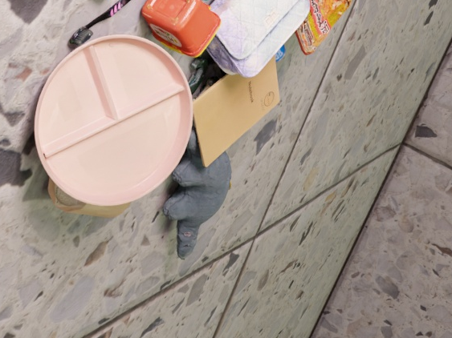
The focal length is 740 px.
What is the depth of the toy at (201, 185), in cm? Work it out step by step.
Edge pixels: (225, 152), (178, 256)
Actual span ≈ 21.3 cm
Span in the image = √((225 - 178)² + (256 - 152)²) = 114 px
Distance from the camera = focal length · actual span / span in the image = 740 · 21.3 / 114 = 138.3 cm
